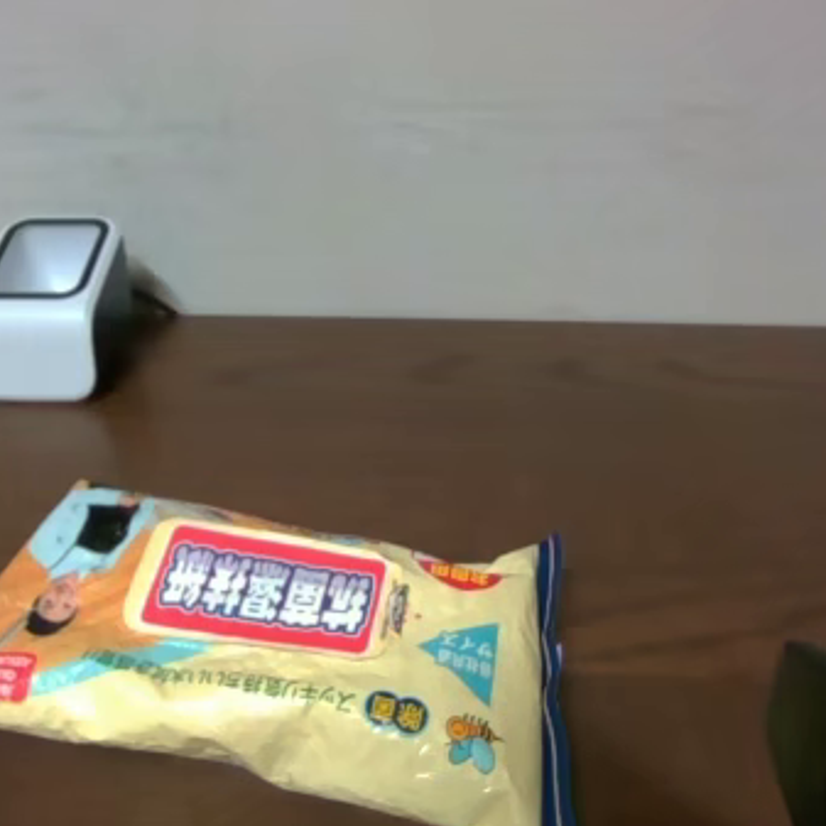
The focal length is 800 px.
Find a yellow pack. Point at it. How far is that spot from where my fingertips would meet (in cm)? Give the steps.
Where the fingertips would meet: pixel (341, 730), depth ≈ 9.5 cm
Yellow pack: pixel (189, 628), depth ≈ 27.1 cm
Ahead = object depth − fingertip depth = 27.1 − 9.5 = 17.6 cm
Right of the fingertips ≈ -5.2 cm
Down from the fingertips ≈ 3.0 cm
Distance = √(ahead² + right² + down²) = √(17.6² + (-5.2)² + 3.0²) = 18.6 cm
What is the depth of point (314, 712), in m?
0.24
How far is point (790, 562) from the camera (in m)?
0.35
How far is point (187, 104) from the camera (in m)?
0.53
